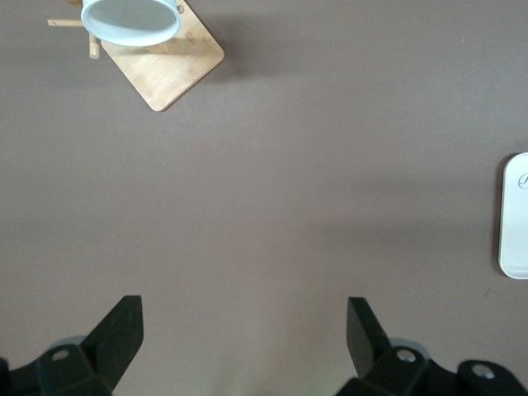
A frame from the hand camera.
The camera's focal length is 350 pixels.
how far in front of the tool tip is the cup at x=129, y=0, along the approach
A rough figure will do. Reply in plain English.
Answer: 179 mm from the fingertips.
sideways move needed to align with the cup at x=129, y=0? A rough figure will do. Reply in plain English.
Answer: It comes to 118 mm left.
Looking at the wrist feed, should the fingers be moved up or down to point at the cup at x=129, y=0? Reply in plain English.
Answer: Nudge it up.
